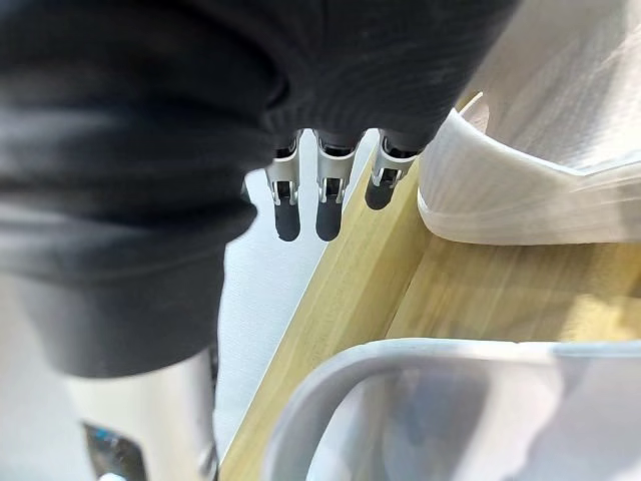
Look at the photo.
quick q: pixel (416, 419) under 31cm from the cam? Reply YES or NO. YES
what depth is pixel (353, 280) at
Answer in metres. 0.242m
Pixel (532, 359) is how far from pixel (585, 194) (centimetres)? 6.9cm
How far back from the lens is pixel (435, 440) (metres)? 0.123m
